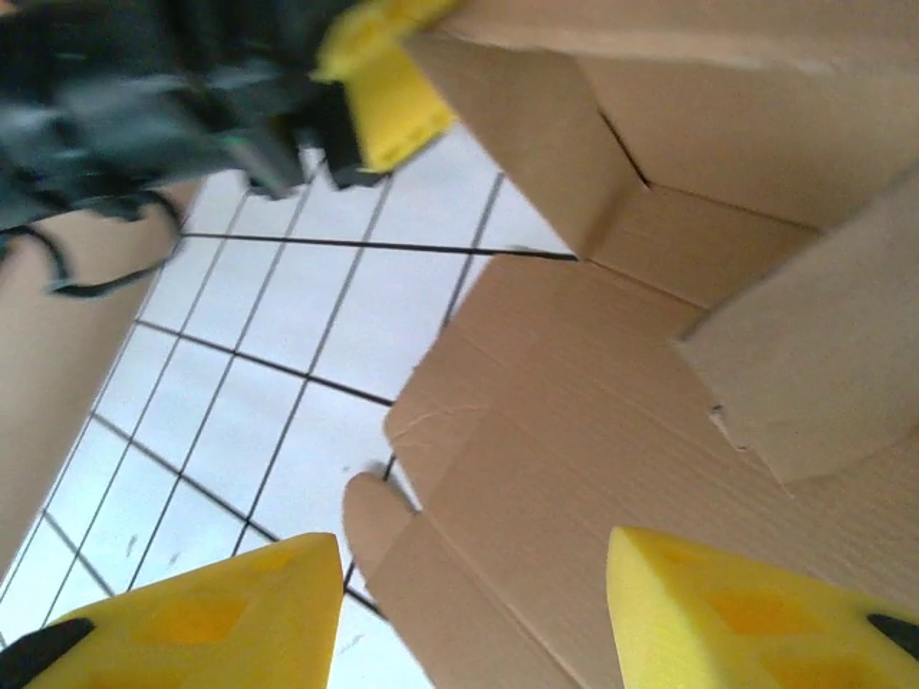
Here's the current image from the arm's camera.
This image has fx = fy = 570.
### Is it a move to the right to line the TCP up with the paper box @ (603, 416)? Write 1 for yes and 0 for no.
1

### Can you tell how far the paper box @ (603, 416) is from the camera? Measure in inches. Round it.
10 inches

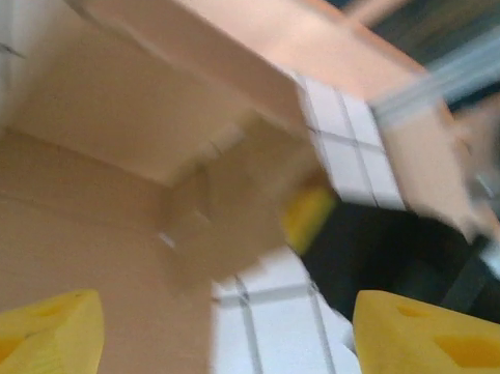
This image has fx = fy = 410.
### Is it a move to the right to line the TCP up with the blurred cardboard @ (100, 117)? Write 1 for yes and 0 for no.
0

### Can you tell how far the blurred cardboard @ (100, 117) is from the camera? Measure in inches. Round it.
11 inches

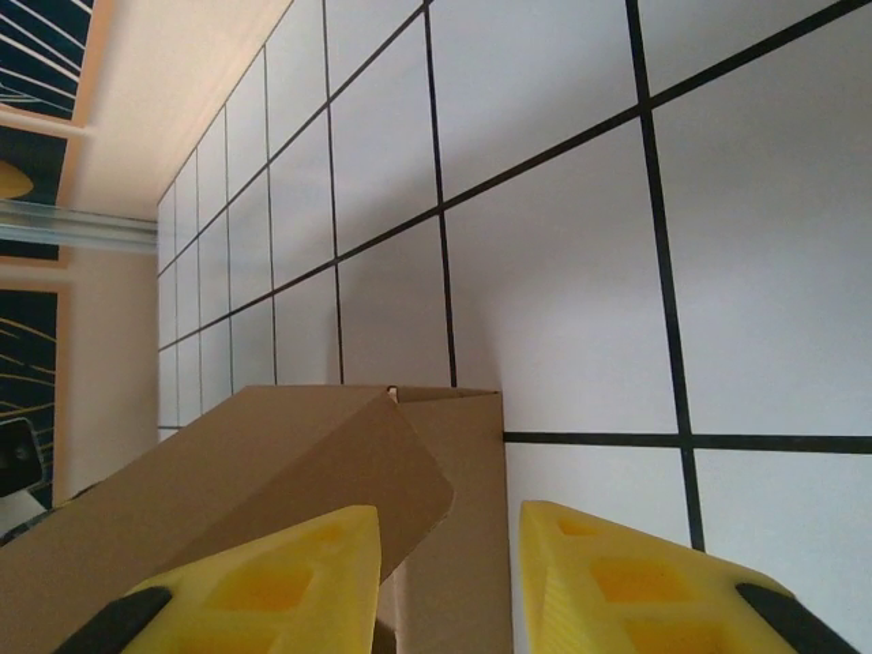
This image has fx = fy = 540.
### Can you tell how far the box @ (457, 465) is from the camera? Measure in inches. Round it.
8 inches

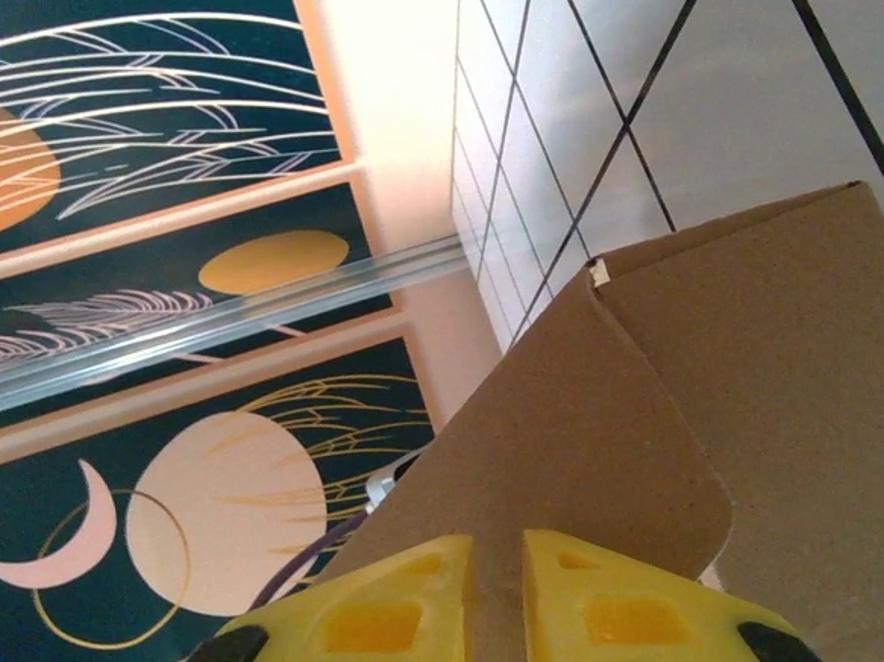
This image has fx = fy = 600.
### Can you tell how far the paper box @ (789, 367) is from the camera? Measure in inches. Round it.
4 inches

